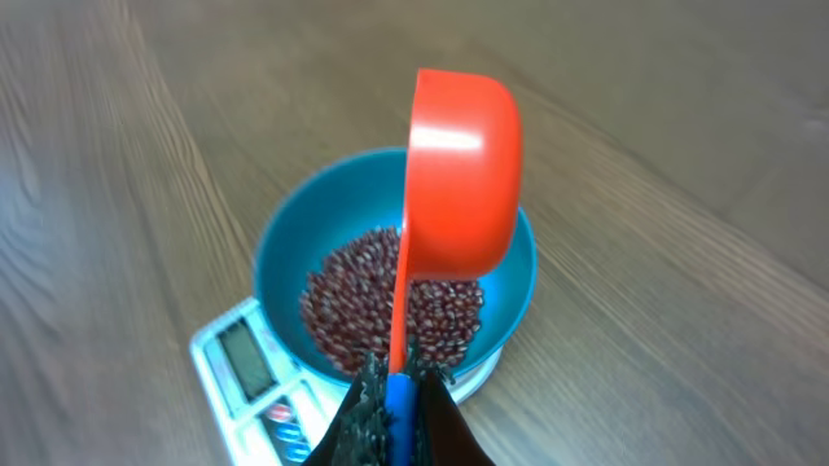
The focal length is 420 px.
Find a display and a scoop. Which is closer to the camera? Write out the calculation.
Display: pixel (242, 351), depth ≈ 30.6 cm
Scoop: pixel (464, 133), depth ≈ 10.0 cm
Depths: 10.0 < 30.6
Closer to the camera: scoop
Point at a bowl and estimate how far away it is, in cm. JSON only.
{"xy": [346, 201], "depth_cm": 31.1}
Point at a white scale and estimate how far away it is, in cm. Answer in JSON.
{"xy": [275, 403], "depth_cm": 28.3}
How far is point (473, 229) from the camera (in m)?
0.103
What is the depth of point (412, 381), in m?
0.078
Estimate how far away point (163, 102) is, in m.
0.519
